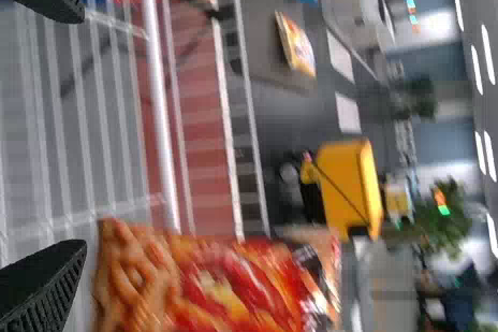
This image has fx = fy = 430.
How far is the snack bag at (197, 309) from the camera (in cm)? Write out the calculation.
Real size ≈ 18.2 cm
Opposite edges: (97, 303), (338, 318)
Size in the image = √((338 − 97)² + (318 − 303)²) = 241 px
Distance from the camera = focal length × real size ÷ size in the image = 430 × 18.2 ÷ 241 = 32.5 cm
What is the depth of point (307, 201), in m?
3.43
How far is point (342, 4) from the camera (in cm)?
608.9
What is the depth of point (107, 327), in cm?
28.7
